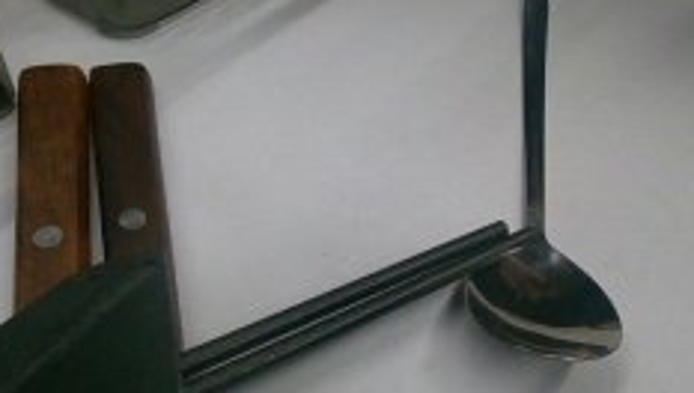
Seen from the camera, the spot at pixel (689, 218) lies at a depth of 18.8cm.
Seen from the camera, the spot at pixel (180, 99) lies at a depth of 20.4cm.
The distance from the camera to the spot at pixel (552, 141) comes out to 20.7cm.
